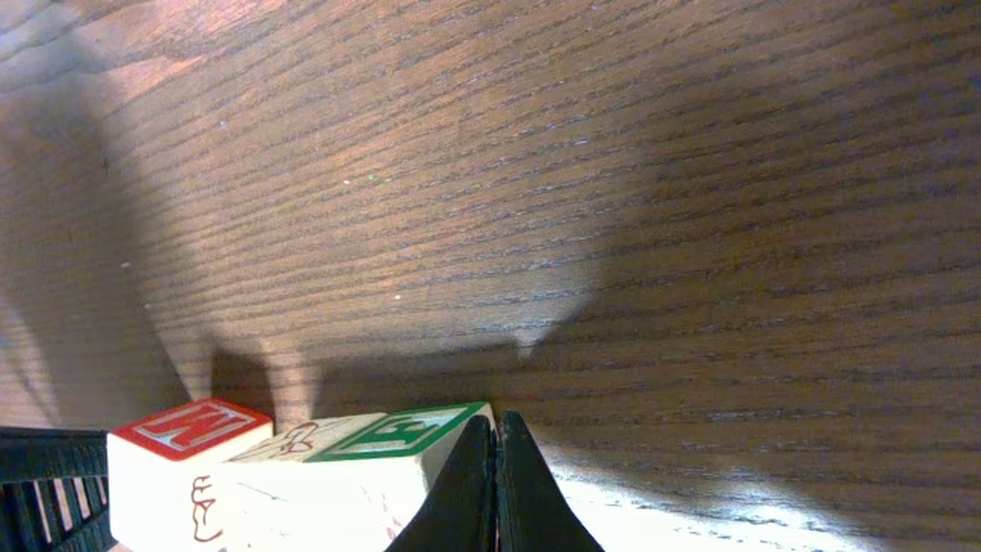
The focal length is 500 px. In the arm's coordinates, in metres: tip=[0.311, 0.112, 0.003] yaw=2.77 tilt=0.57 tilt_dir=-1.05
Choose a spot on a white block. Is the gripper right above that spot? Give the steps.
White block: pixel (169, 508)
Where the gripper would land: (515, 430)
Gap right in the picture ≈ -0.075 m
Gap up in the picture ≈ -0.022 m
Picture right, in the arm's axes = (cos(yaw), sin(yaw)) = (cos(2.77), sin(2.77)) = (-0.932, 0.363)
Picture up, in the arm's axes = (-sin(yaw), cos(yaw)) = (-0.363, -0.932)
Move = gap right * picture right + gap up * picture up = -0.075 * (-0.932, 0.363) + (-0.022) * (-0.363, -0.932) = (0.078, -0.007) m
New position = tip + move = (0.311, 0.112) + (0.078, -0.007) = (0.389, 0.105) m
Distance to move = sqrt(0.078^2 + (-0.007)^2) = 0.078 m
Lined up (within 0.02 m)? 0.078 >= 0.02, so no
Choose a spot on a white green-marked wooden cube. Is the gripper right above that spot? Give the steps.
White green-marked wooden cube: pixel (328, 485)
Where the gripper would land: (515, 430)
Gap right in the picture ≈ -0.024 m
Gap up in the picture ≈ -0.003 m
Picture right, in the arm's axes = (cos(yaw), sin(yaw)) = (cos(2.77), sin(2.77)) = (-0.932, 0.363)
Picture up, in the arm's axes = (-sin(yaw), cos(yaw)) = (-0.363, -0.932)
Move = gap right * picture right + gap up * picture up = -0.024 * (-0.932, 0.363) + (-0.003) * (-0.363, -0.932) = (0.023, -0.006) m
New position = tip + move = (0.311, 0.112) + (0.023, -0.006) = (0.334, 0.106) m
Distance to move = sqrt(0.023^2 + (-0.006)^2) = 0.024 m
Lined up (within 0.02 m)? 0.024 >= 0.02, so no
